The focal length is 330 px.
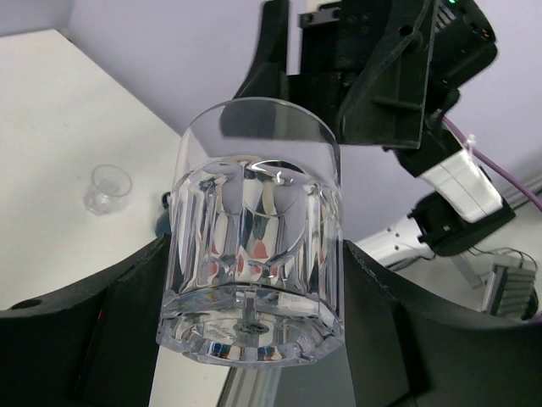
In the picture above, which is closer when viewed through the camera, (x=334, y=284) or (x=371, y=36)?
(x=334, y=284)

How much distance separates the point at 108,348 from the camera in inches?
3.37

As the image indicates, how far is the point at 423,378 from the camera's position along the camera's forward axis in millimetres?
65

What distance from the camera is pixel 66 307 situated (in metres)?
0.072

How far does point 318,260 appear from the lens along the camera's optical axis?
4.17 inches

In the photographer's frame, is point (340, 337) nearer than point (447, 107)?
Yes

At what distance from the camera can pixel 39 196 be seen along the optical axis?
1.672ft

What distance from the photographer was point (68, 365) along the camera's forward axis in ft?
0.225

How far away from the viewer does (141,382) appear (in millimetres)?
107

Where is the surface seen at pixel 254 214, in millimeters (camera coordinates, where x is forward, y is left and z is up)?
(107, 5, -3)

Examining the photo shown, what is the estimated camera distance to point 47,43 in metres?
0.697

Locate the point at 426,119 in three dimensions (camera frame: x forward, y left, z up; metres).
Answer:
(0.302, -0.144, 0.079)

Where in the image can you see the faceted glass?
(254, 246)

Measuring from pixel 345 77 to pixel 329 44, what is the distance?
0.034m

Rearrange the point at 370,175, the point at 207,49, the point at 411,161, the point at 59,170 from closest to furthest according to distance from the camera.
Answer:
the point at 411,161 → the point at 59,170 → the point at 207,49 → the point at 370,175

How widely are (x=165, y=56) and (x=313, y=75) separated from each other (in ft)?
2.121

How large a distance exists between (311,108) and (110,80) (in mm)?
696

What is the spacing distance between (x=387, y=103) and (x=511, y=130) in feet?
2.253
